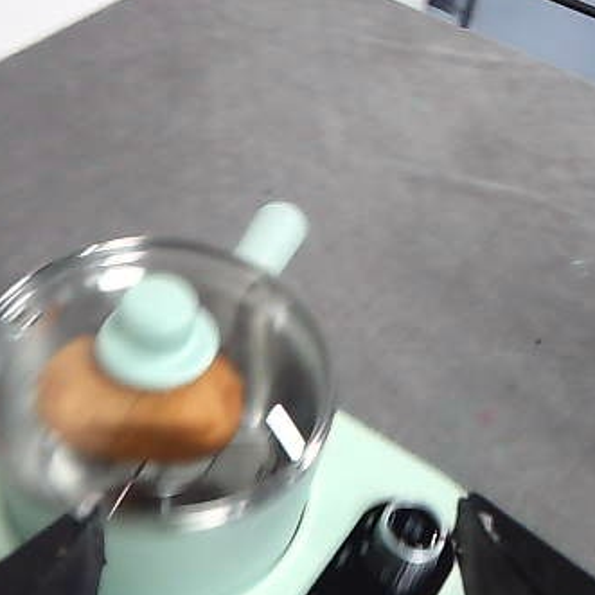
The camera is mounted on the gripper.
the pot at <151, 509> distance from fingertips: 19.9 centimetres
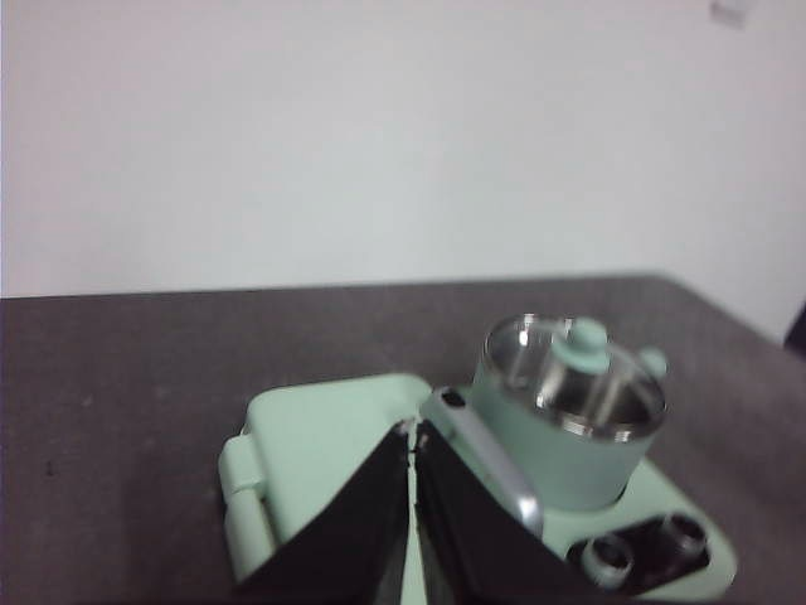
the flat griddle cover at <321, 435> distance from fingertips: 33.2 centimetres
